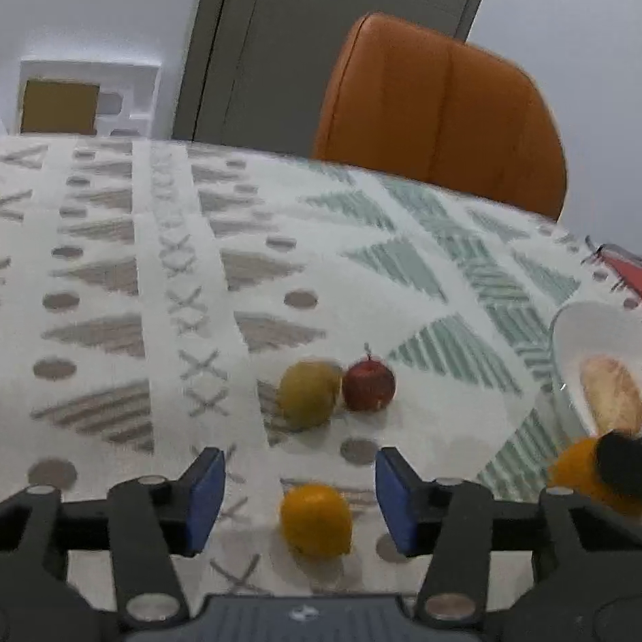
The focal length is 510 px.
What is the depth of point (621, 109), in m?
0.920
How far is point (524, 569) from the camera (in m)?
0.179
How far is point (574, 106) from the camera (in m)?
1.065
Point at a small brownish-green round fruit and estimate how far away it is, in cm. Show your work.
Position in the image: (309, 387)
Endpoints: (308, 361), (308, 427)
Span in pixels = 427 − 361 = 66 px
True span ≈ 2.8 cm
Depth = focal length × true span / span in pixels = 510 × 2.8 / 66 = 21.6 cm
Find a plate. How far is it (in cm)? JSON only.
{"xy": [585, 328], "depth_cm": 30.0}
